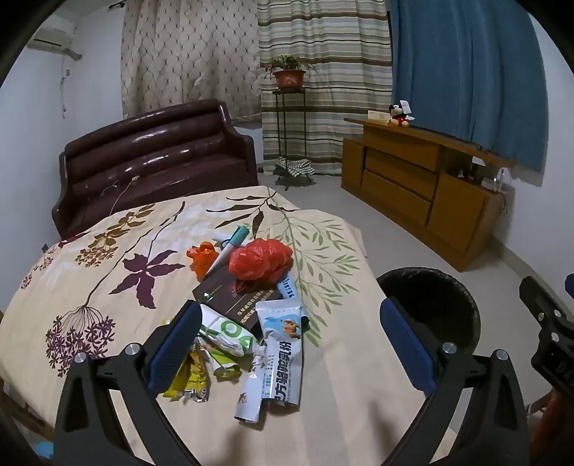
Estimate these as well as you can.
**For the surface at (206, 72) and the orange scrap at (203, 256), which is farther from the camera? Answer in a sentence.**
I think the surface at (206, 72).

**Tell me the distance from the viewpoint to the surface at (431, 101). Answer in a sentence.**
The camera is 1.230 metres from the surface at (431, 101).

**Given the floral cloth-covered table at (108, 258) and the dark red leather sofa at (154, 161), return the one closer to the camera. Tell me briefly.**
The floral cloth-covered table, by the look of it.

